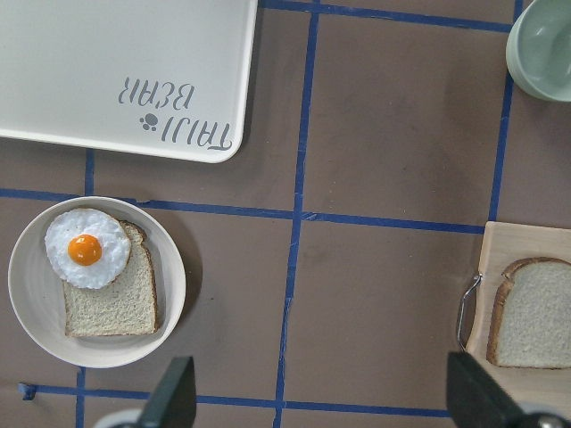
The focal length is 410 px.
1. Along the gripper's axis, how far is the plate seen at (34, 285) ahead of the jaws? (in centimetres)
about 31.7 cm
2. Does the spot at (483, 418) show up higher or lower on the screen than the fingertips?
lower
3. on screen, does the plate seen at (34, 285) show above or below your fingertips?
above
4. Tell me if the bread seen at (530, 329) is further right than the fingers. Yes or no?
yes
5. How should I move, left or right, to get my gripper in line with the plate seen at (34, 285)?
left
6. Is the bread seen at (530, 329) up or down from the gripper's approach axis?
down
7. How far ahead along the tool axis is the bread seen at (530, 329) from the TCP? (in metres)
about 0.321 m
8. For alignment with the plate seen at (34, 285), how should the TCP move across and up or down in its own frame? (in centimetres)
30.8 cm to the left, 5.5 cm down
